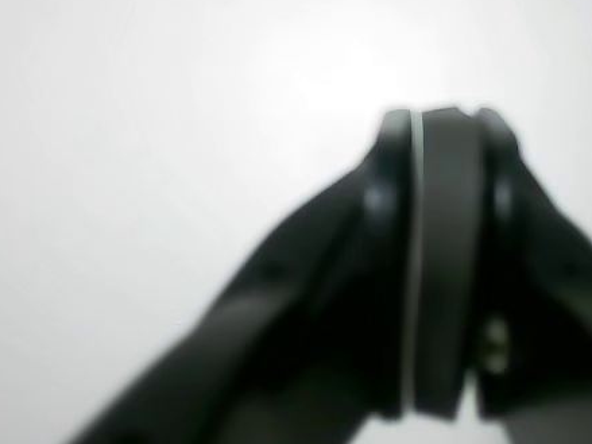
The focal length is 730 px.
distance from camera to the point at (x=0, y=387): 247 millimeters.
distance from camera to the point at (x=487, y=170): 94 millimeters.
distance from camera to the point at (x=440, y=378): 99 millimeters.
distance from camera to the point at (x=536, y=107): 199 millimeters.
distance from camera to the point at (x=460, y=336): 96 millimeters.
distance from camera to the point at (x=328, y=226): 93 millimeters.
